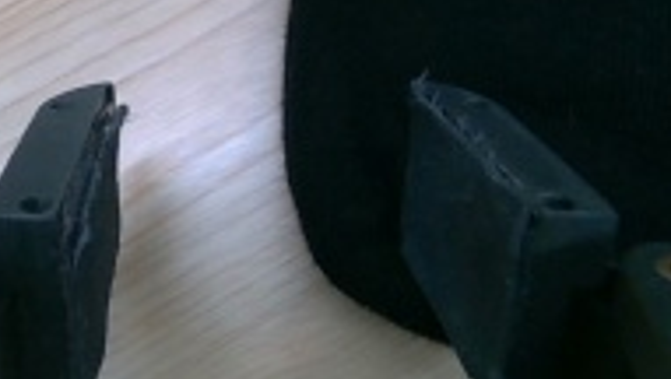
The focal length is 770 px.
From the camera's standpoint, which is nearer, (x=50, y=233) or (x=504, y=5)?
(x=50, y=233)

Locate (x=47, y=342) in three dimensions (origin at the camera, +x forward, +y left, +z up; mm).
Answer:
(69, 27, -14)

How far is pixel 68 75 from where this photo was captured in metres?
0.121

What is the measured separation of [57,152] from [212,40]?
53 millimetres

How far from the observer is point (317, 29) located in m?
0.113

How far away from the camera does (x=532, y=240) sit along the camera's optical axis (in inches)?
3.00

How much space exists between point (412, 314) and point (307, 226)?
0.060ft

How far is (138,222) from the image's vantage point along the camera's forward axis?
117 millimetres

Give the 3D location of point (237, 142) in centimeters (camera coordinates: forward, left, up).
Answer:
(12.2, 1.6, 0.8)

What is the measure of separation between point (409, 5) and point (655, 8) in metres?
0.035

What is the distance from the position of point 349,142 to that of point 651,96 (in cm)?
4.1

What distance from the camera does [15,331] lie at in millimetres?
69

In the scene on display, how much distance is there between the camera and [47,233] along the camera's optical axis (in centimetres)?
6.6

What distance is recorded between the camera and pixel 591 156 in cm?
11.1

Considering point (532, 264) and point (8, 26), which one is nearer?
point (532, 264)

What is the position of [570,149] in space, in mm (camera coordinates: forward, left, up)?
(111, -31, 6)

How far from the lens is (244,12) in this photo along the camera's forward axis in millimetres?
127

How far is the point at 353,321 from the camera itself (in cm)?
11.7
